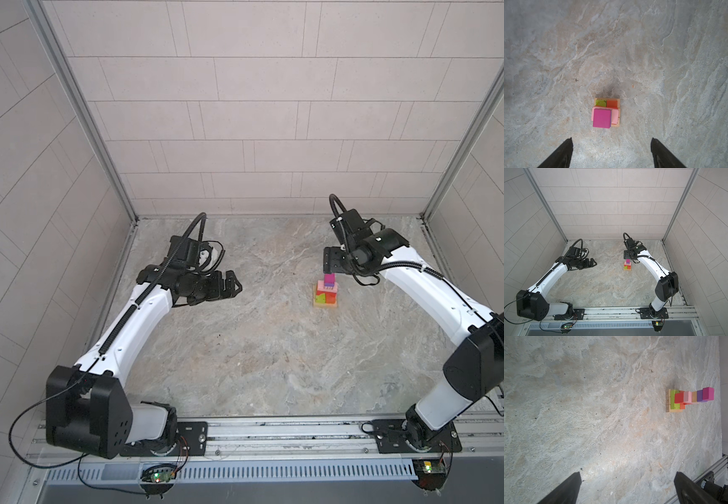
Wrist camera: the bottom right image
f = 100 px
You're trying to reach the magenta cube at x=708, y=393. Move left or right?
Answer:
Hmm, right.
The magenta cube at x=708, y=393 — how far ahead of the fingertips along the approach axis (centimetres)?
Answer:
Approximately 20 cm.
